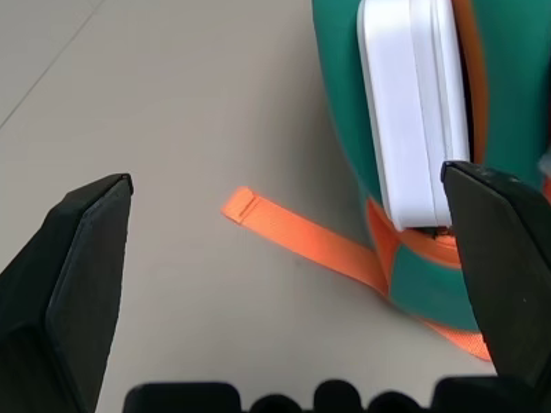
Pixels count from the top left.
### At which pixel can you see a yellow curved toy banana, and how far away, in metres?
Not found

### What's the depth to pixel (548,110), in metres?
0.182 m

### Point to a white pencil case.
(415,102)

